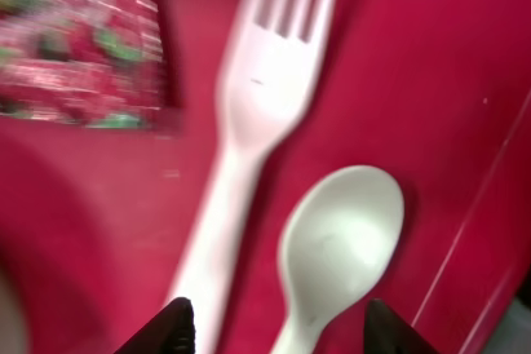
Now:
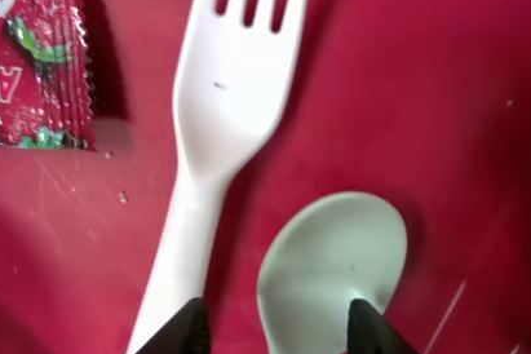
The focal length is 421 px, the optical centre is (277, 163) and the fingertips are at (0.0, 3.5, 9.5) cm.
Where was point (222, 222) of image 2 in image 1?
[257, 191]
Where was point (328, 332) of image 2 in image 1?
[339, 286]
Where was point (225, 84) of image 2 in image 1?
[262, 81]
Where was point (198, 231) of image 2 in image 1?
[235, 198]
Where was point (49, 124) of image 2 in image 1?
[124, 109]
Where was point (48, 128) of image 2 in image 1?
[123, 112]
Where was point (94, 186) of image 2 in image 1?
[151, 161]
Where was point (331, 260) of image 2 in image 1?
[343, 222]
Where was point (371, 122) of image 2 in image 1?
[377, 111]
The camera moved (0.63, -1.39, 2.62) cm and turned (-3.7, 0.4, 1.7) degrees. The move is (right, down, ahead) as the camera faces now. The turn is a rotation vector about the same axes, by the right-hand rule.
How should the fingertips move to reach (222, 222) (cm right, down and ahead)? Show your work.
Same point in image 1: (257, 191)
Lens distortion: small
Corrected for the turn = (257, 191) rotated by (3.7, -0.4, -1.7) degrees = (255, 164)
Shift in y = 164 − 222 = -58 px
Pixels from centre = 164 − 163 = 1 px
Depth = (focal length × move down − pixels from centre × move ahead) ÷ shift = (421 × (-1.39) − 1 × 2.62) ÷ (-58) = (-585.19 − 2.62) ÷ (-58) = -587.81 ÷ (-58) = 10.1 cm
Right of the camera = (x − centre x) × depth ÷ focal length = (222 − 277) × 10.1 ÷ 421 = -1.3 cm
Down from the camera = (y − centre y) × depth ÷ focal length = (222 − 163) × 10.1 ÷ 421 = 1.4 cm
Offset = (right, down, depth) − fingertips = (-1.3, 1.4, 10.1) − (0.0, 3.5, 9.5) = (-1.3, -2.1, 0.6) cm
Between the fingers? maybe
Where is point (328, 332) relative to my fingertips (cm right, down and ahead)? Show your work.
Same point in image 1: (339, 286)
Lens distortion: small
Corrected for the turn = (339, 286) rotated by (3.7, -0.4, -1.7) degrees = (338, 255)
Shift in y = 255 − 332 = -77 px
Pixels from centre = 255 − 163 = 92 px
Depth = (focal length × move down − pixels from centre × move ahead) ÷ shift = (421 × (-1.39) − 92 × 2.62) ÷ (-77) = (-585.19 − 241.04) ÷ (-77) = -826.23 ÷ (-77) = 10.7 cm
Right of the camera = (x − centre x) × depth ÷ focal length = (328 − 277) × 10.7 ÷ 421 = 1.3 cm
Down from the camera = (y − centre y) × depth ÷ focal length = (332 − 163) × 10.7 ÷ 421 = 4.3 cm
Offset = (right, down, depth) − fingertips = (1.3, 4.3, 10.7) − (0.0, 3.5, 9.5) = (1.3, 0.8, 1.2) cm
Between the fingers? maybe
